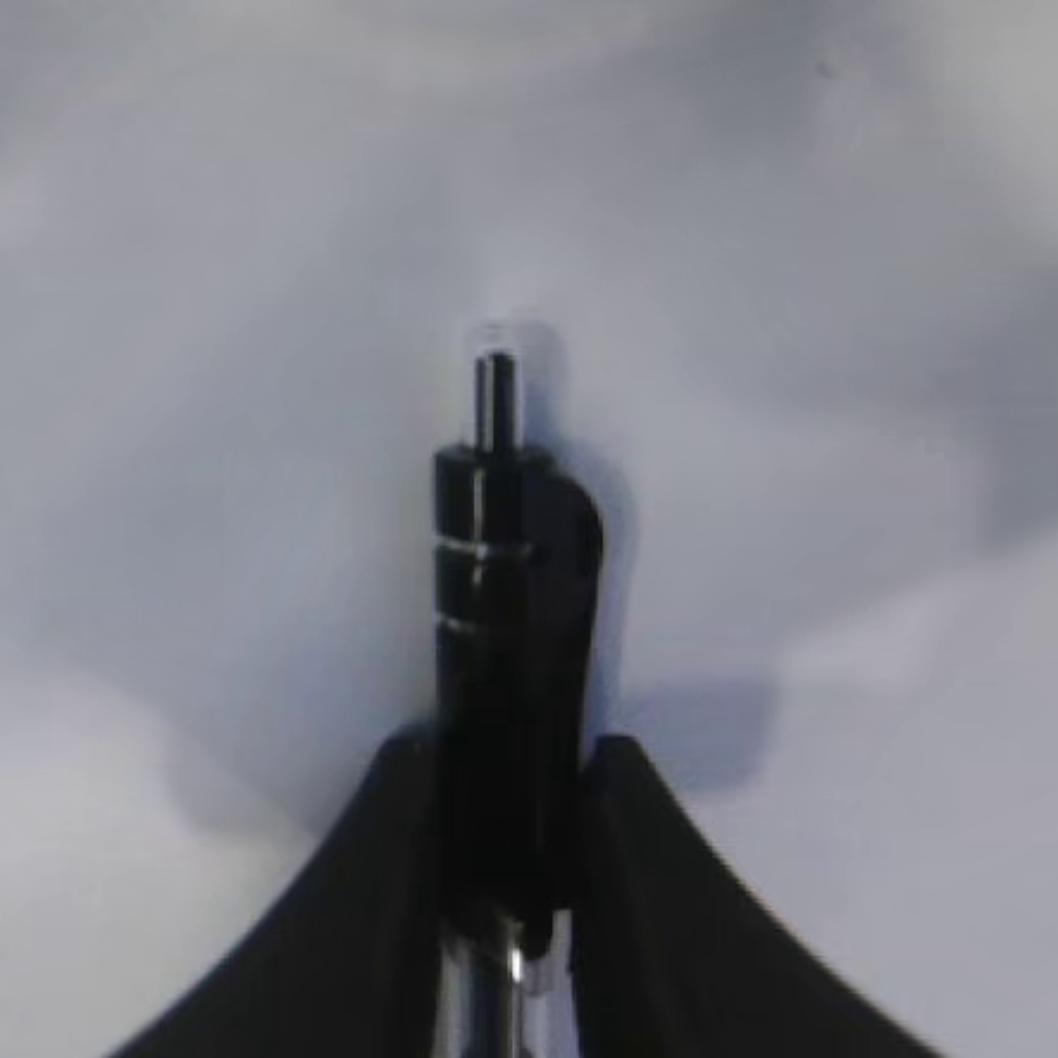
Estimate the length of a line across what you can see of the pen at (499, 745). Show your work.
Physical size ~ 1.3 cm
Endpoints: (439, 745), (577, 745)
Size in the image = 577 - 439 = 138 px
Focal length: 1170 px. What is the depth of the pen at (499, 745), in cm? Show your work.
Depth = focal length * physical size / size in the image = 1170 * 1.3 / 138 = 11.0 cm
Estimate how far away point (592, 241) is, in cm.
11.2
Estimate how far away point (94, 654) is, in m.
0.12
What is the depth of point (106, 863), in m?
0.12
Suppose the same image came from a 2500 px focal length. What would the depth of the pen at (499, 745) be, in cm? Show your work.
Depth = focal length * physical size / size in the image = 2500 * 1.3 / 138 = 23.6 cm
